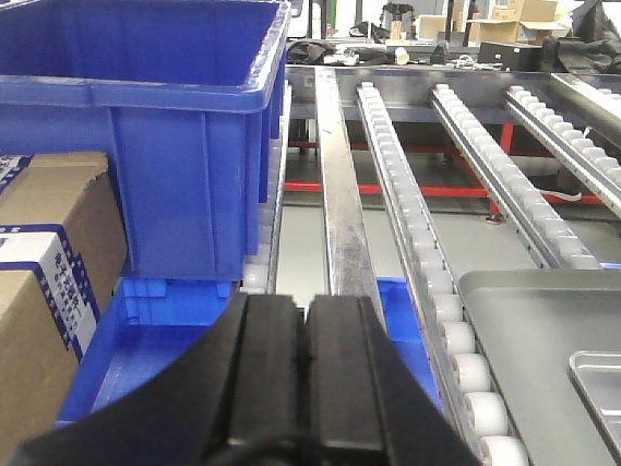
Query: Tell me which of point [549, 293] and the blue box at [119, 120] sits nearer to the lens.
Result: the blue box at [119, 120]
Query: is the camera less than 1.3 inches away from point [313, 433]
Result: no
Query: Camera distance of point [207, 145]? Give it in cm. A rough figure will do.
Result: 39 centimeters
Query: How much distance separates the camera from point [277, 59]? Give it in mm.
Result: 466 millimeters
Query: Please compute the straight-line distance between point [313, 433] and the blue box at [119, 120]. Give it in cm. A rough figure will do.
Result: 34 centimeters
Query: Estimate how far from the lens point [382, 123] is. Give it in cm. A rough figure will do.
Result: 84 centimeters
